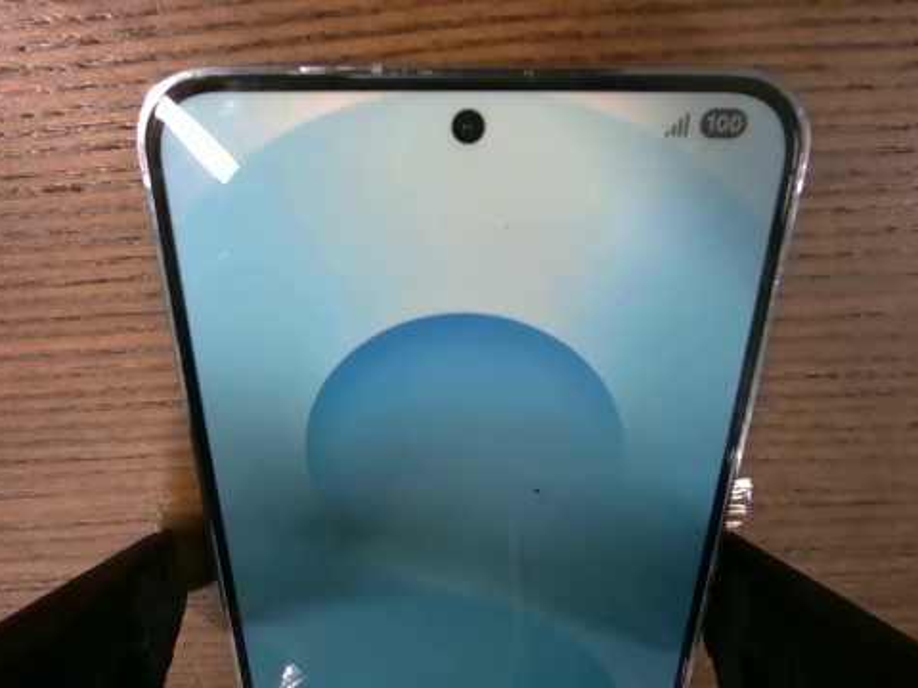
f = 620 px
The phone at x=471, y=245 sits 5 cm from the gripper's fingertips.
